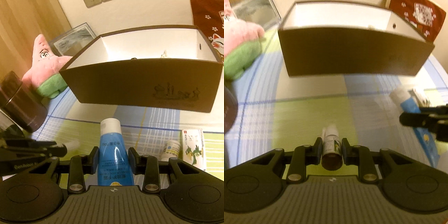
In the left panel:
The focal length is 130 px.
Determine whether the checked tablecloth @ (148, 138) is positioned farther from the camera than the white medicine carton @ (194, 149).
Yep.
Give me the depth of the surface at (184, 78). A rough figure will do.
182 millimeters.
Let me check the distance from the open brown box @ (140, 83) to the checked tablecloth @ (148, 138). A rough figure will do.
104 millimeters.
What is the depth value of the surface at (187, 94)? A rough figure will do.
204 millimeters.
For my depth test, please say which of the pink star plush toy @ (48, 67) and the small white bottle @ (172, 149) is the farther object.
The pink star plush toy.
Guess how far the surface at (156, 70) is from the lens. A rough figure will do.
195 millimeters.
In three-dimensional space, how far apart are the surface at (156, 70) and the dark brown jar @ (19, 103)? A rough figure will do.
356 millimeters.
distance from the pink star plush toy @ (48, 67) to the small white bottle @ (172, 149)? A rough figure will do.
413 millimeters.
